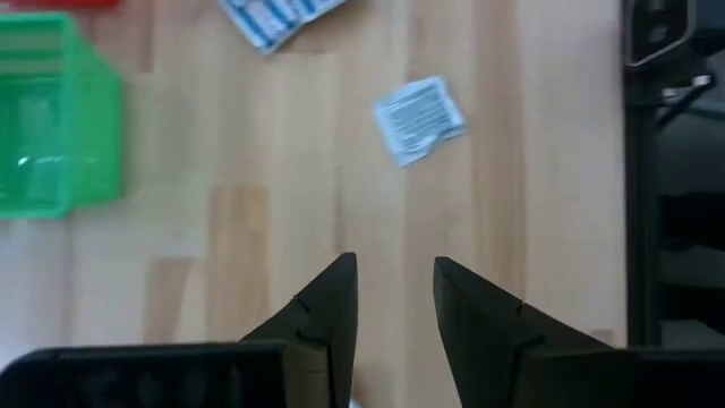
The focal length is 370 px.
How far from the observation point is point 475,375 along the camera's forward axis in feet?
0.252

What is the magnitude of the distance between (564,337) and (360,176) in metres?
0.193

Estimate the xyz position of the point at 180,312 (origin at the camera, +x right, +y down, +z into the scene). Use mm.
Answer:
(-126, 71, 248)

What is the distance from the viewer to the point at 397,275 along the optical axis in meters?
0.243

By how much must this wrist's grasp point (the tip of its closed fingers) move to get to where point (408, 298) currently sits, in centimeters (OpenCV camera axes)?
(1.8, 4.1, 13.3)

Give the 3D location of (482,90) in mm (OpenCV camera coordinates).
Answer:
(78, -79, 245)

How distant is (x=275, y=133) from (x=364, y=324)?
142mm

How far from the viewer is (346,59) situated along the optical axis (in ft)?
0.817

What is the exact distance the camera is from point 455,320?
87 millimetres

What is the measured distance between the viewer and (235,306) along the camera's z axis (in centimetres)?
24.7

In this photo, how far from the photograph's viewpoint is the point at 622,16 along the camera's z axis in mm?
244

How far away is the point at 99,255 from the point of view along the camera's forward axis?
251mm

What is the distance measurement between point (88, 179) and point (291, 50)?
0.152m

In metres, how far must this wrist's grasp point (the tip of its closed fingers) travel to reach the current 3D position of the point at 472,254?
0.145

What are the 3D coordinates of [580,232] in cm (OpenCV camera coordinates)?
(14.1, 1.7, 23.9)

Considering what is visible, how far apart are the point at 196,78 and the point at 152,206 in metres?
0.093

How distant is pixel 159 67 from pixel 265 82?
77 mm

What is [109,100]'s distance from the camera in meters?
0.242

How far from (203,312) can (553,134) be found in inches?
10.39

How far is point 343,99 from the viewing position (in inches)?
9.76

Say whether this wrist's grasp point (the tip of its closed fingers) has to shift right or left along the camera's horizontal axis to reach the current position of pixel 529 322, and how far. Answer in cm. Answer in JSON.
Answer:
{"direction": "right", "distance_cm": 2.0}

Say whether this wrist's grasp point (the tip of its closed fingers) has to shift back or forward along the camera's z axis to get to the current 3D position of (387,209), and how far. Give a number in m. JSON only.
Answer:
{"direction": "forward", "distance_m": 0.135}
